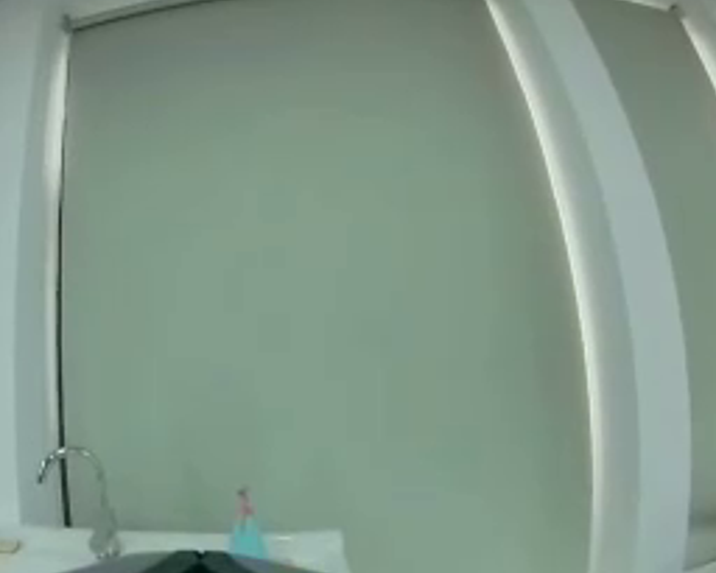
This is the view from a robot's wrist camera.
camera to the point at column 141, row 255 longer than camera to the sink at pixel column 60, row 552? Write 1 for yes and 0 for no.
1
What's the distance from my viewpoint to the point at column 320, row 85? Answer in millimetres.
1300 millimetres
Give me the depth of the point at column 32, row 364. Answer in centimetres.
85.3 centimetres
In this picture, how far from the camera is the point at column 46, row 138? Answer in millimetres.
1045 millimetres
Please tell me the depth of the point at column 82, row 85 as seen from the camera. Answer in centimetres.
118.8 centimetres
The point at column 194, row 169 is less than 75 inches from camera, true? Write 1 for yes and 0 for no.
1
